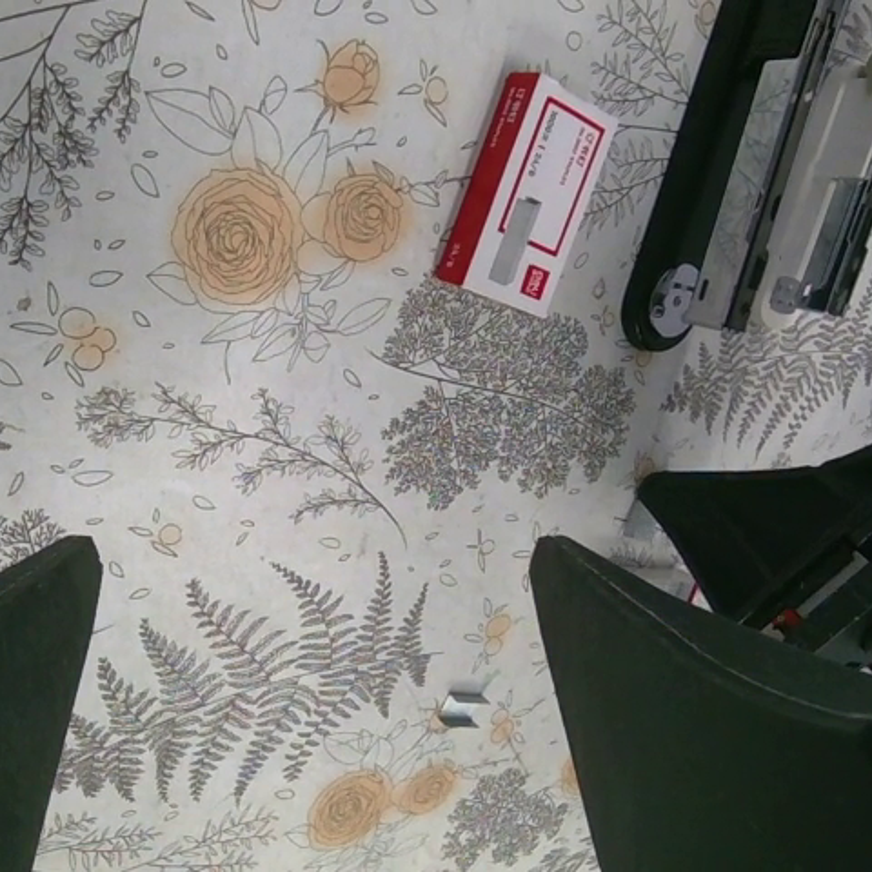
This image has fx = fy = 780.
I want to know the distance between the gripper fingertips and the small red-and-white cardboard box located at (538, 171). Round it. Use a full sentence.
The distance separating the small red-and-white cardboard box from the fingertips is 16 centimeters.
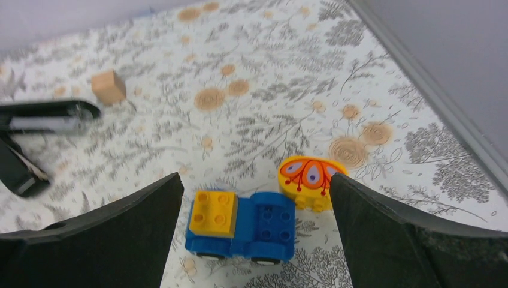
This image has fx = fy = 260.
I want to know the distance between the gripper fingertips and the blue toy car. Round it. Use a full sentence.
The distance separating the blue toy car from the fingertips is 9 centimeters.
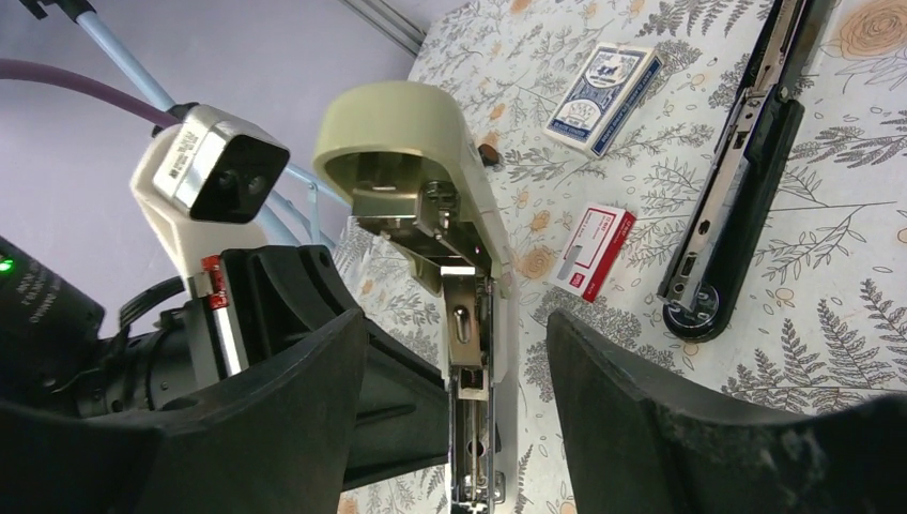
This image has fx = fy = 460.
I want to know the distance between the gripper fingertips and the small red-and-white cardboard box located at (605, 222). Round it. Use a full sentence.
The distance separating the small red-and-white cardboard box from the fingertips is 21 centimeters.
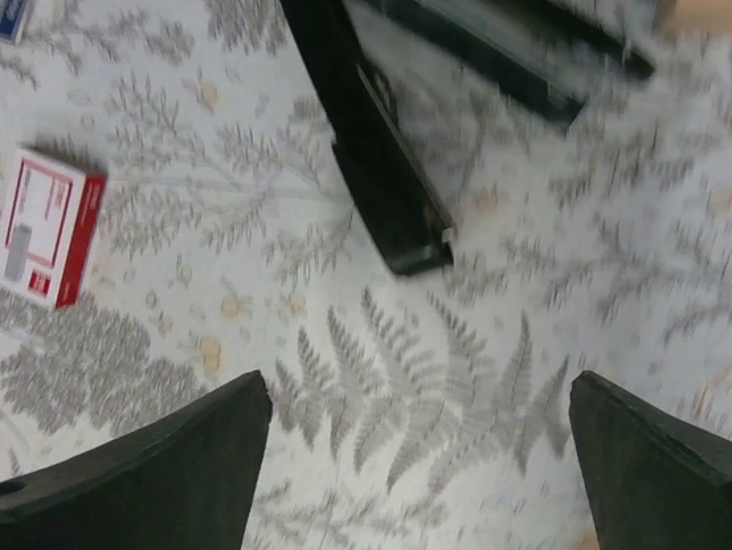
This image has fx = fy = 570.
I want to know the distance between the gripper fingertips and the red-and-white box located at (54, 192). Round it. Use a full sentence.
The distance separating the red-and-white box from the fingertips is 21 centimeters.
